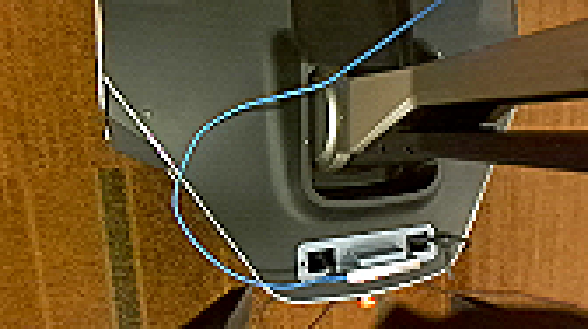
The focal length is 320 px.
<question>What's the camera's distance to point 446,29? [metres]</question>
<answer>approx. 0.490 metres</answer>
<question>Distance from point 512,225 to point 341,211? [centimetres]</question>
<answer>approx. 84.9 centimetres</answer>
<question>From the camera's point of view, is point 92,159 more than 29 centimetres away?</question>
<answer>yes</answer>
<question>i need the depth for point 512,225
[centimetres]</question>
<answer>approx. 98.2 centimetres</answer>
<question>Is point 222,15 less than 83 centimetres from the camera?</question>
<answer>yes</answer>
